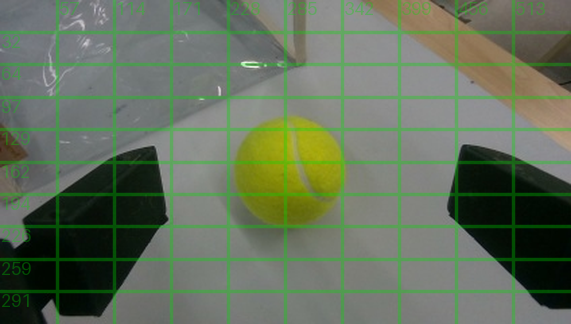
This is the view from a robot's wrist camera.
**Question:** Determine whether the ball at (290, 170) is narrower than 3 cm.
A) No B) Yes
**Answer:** A)

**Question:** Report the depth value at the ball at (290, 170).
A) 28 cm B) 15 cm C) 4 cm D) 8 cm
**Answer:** B)

